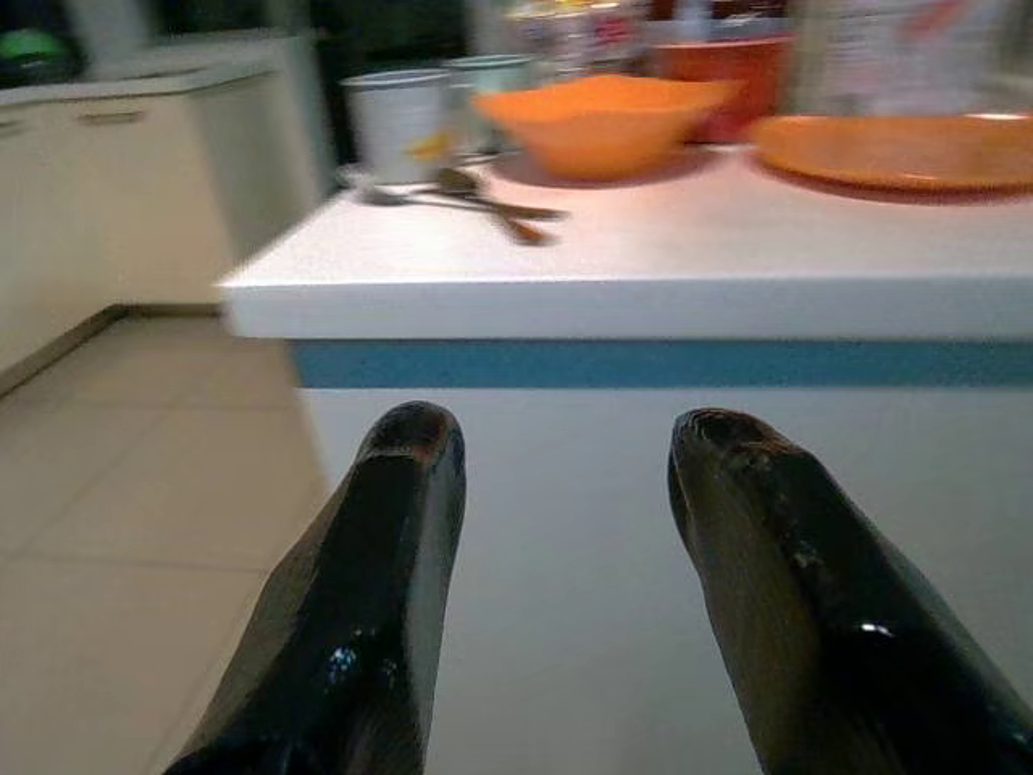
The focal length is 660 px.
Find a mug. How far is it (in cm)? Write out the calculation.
Position in the image: (399, 105)
Edge pixels: (355, 130), (447, 124)
Apparent size = sqrt((447 - 355)**2 + (130 - 124)**2) = 92 px
Actual size ~ 7.2 cm
Distance = focal length * actual size / apparent size = 660 * 7.2 / 92 = 51.7 cm
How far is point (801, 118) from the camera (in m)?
0.55
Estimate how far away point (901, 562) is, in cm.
6.3
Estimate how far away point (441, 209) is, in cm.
45.2
